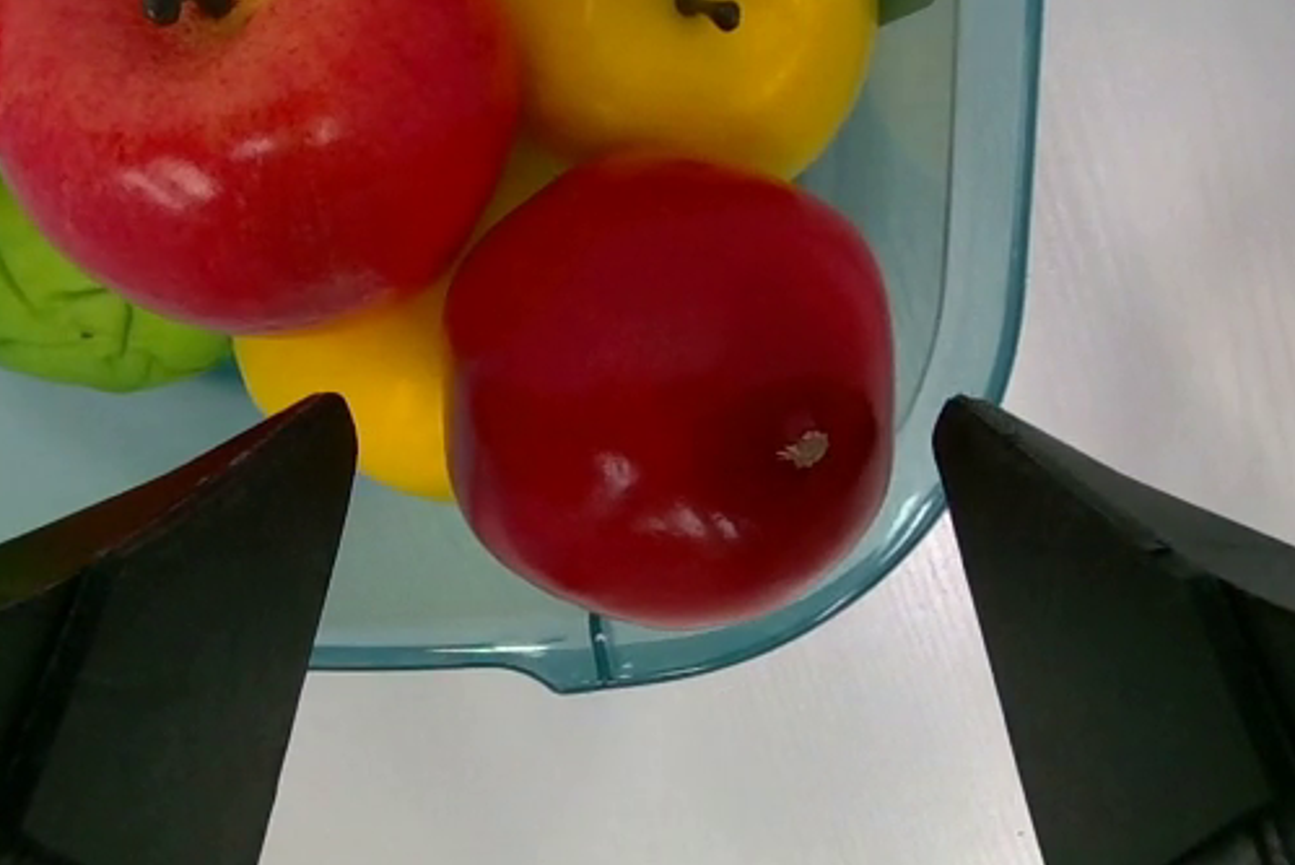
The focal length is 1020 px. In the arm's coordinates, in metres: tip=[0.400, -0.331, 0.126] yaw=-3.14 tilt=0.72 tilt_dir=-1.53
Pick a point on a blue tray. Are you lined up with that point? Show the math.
Blue tray: pixel (1010, 55)
Where the gripper would land, going straight down: (652, 428)
Gap right in the picture ≈ 0.057 m
Gap up in the picture ≈ 0.057 m
Picture right, in the arm's axes = (cos(yaw), sin(yaw)) = (cos(-3.14), sin(-3.14)) = (-1.000, -0.002)
Picture up, in the arm's axes = (-sin(yaw), cos(yaw)) = (0.002, -1.000)
Move = gap right × picture right + gap up × picture up = 0.057 × (-1.000, -0.002) + 0.057 × (0.002, -1.000) = (-0.057, -0.057) m
New position = tip + move = (0.400, -0.331) + (-0.057, -0.057) = (0.343, -0.388) m
Length of the move = √((-0.057)² + (-0.057)²) = 0.081 m
Lined up (within 0.02 m)? 0.081 ≥ 0.02, so no
